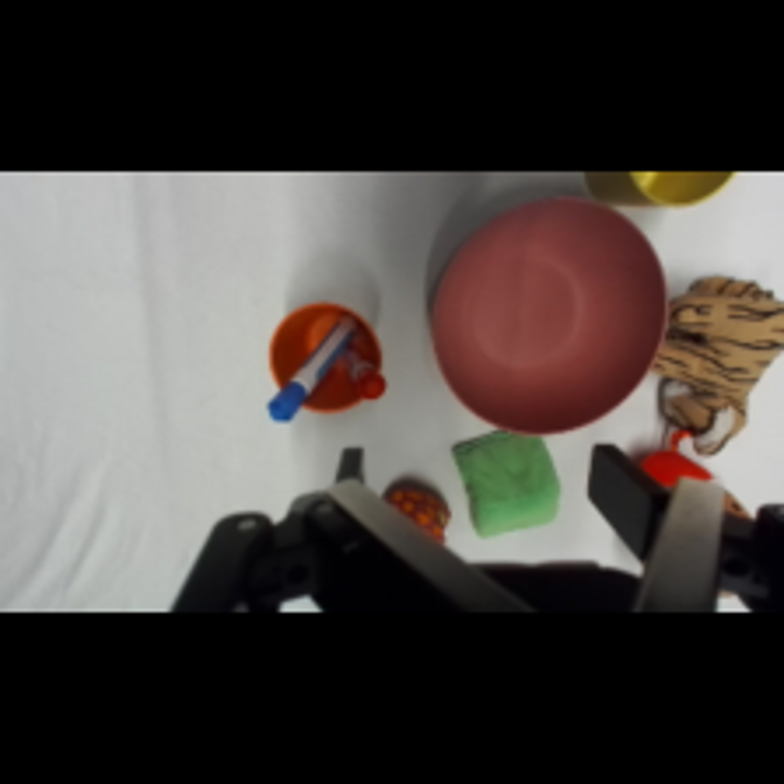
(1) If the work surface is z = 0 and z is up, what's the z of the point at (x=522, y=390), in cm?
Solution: About 1.8 centimetres.
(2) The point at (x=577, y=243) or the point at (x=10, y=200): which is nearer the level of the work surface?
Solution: The point at (x=10, y=200).
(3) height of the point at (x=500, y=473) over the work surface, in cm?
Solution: About 2.7 centimetres.
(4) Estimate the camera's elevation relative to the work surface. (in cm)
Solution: About 37.7 centimetres.
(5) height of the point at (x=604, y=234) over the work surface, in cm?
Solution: About 4.3 centimetres.
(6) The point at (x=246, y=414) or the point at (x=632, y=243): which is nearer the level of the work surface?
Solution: The point at (x=246, y=414).
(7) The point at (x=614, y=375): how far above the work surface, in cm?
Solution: About 4.4 centimetres.
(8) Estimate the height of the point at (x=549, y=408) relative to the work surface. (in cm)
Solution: About 4.0 centimetres.
